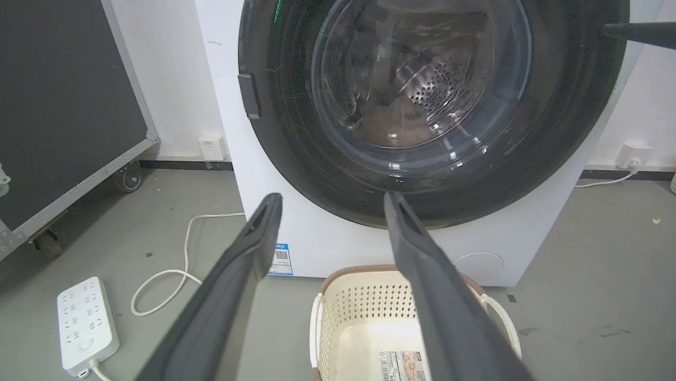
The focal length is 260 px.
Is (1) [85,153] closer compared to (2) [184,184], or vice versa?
(1) [85,153]

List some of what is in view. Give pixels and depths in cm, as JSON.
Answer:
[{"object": "black wheeled case", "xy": [63, 106], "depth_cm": 70.1}, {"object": "door", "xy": [422, 106], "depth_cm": 42.8}]

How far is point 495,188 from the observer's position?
406 mm

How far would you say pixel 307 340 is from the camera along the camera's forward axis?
0.54 meters

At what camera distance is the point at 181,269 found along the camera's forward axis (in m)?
0.70

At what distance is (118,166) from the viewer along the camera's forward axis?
2.974ft

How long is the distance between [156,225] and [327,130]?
768mm

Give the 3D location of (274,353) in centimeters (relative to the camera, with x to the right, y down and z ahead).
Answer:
(-12.5, 34.5, 52.1)

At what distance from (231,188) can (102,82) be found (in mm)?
548

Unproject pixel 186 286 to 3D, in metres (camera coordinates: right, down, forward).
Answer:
(-0.389, 0.263, 0.659)

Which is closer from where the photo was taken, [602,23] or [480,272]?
[602,23]

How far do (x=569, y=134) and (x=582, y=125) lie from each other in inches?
0.75

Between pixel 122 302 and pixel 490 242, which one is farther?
pixel 122 302

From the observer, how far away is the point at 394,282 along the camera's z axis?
20.35 inches

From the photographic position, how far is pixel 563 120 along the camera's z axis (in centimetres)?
33.8

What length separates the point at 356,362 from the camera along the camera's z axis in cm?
49.8

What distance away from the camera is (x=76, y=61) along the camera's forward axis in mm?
729

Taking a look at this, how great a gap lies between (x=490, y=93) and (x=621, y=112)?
93.1cm
